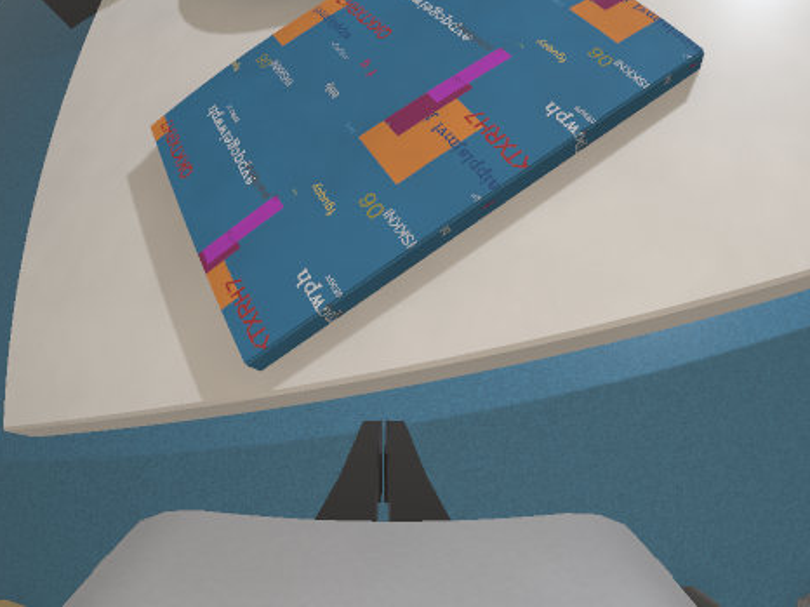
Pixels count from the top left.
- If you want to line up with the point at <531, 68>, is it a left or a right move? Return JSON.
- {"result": "right"}
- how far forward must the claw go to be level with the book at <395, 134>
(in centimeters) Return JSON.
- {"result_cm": 7.1}
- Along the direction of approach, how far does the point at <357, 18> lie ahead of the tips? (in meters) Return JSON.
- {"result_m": 0.112}
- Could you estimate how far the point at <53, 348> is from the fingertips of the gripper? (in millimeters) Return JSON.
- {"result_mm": 217}
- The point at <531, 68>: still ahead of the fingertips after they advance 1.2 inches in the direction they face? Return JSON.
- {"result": true}
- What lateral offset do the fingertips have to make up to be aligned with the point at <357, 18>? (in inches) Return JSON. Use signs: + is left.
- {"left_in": 0.6}
